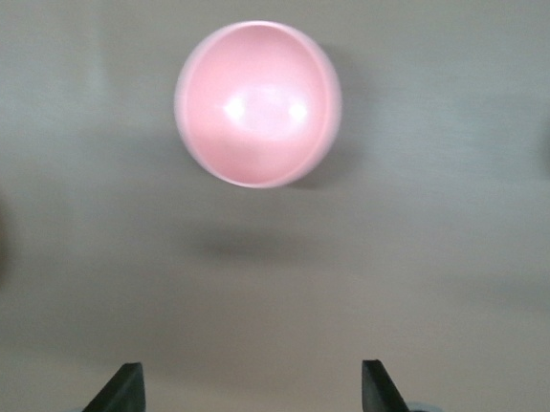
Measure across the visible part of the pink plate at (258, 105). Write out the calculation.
True size ≈ 14.0 cm
Opposite edges: (257, 21), (257, 186)
Size in the image = 186 − 21 = 165 px
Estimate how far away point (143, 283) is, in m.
0.436
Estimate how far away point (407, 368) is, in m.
0.401
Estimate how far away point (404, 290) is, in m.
0.383
